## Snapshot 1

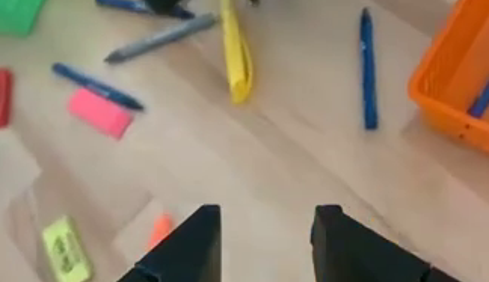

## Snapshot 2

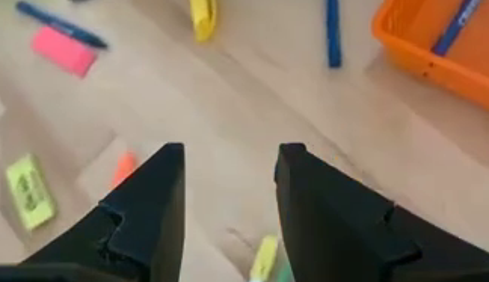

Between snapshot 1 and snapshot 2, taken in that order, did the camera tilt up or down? Down
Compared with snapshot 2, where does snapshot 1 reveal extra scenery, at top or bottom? Top
